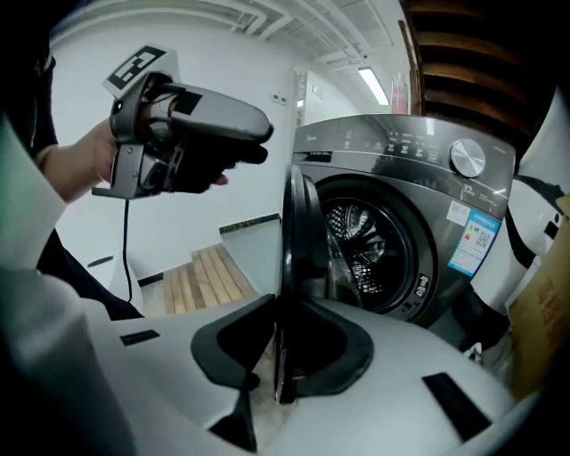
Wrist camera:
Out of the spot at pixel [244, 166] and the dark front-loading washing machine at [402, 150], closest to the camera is the dark front-loading washing machine at [402, 150].
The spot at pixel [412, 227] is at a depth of 20.7 centimetres.
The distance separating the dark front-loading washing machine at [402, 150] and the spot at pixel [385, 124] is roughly 6.7 centimetres.
